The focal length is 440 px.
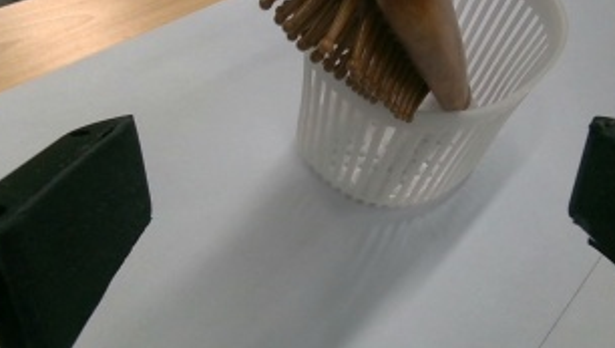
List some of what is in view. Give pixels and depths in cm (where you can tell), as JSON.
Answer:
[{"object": "cup", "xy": [408, 145], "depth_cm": 18.6}, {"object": "hairbrush", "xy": [378, 7]}]

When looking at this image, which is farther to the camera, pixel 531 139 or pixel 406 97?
pixel 531 139

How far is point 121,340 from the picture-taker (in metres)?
0.194

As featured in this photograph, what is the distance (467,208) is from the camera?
0.251m

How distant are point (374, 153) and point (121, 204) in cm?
13.5

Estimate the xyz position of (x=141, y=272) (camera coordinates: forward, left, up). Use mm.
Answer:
(211, 78, -47)

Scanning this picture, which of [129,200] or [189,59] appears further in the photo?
[189,59]

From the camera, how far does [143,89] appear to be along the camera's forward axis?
27.2cm

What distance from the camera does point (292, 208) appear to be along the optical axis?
23.9 cm

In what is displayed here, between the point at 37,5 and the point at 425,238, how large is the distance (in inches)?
12.64

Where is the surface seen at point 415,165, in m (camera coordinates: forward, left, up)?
(0.204, -0.051, 0.004)

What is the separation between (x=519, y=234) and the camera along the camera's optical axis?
0.245 meters

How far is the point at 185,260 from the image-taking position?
217 millimetres

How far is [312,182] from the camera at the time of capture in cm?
24.9

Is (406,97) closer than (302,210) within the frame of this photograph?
Yes

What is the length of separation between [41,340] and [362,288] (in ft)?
0.563

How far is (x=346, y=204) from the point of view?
24.3cm
